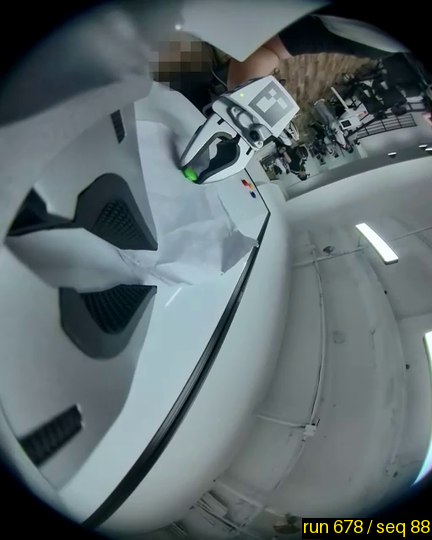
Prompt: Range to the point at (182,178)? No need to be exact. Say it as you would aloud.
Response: eighteen centimetres

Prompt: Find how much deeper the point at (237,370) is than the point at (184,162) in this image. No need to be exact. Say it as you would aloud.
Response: sixty-four centimetres

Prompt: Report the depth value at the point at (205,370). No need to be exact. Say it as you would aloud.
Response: fourteen centimetres

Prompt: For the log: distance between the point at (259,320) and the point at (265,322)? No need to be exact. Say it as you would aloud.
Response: eleven centimetres

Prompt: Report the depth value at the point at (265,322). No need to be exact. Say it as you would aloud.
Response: one hundred eighteen centimetres

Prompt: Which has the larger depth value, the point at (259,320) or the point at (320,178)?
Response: the point at (320,178)

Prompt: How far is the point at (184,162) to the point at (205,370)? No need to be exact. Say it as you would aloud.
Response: twenty-nine centimetres

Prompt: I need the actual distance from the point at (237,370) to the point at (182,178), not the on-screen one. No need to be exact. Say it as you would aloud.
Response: one hundred ten centimetres

